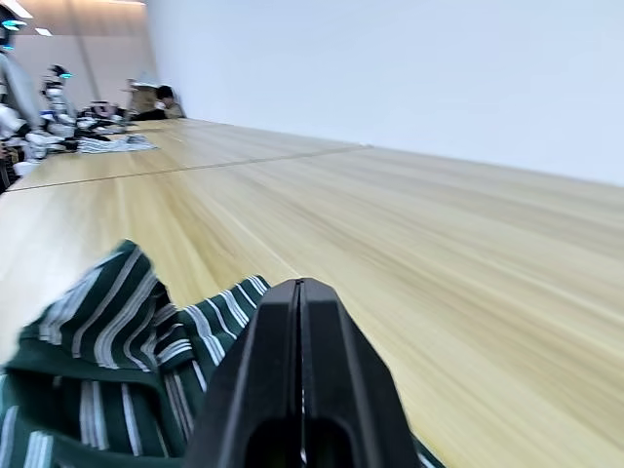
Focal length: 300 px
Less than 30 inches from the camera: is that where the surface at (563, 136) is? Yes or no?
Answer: yes
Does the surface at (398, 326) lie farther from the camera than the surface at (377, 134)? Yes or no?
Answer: no
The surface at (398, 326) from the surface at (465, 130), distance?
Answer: 23.2 inches
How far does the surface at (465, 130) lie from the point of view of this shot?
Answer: 25.7 inches
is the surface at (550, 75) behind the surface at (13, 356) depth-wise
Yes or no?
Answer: yes
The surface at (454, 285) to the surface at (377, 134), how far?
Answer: 25.8 inches
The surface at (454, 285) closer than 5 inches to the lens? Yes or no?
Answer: no
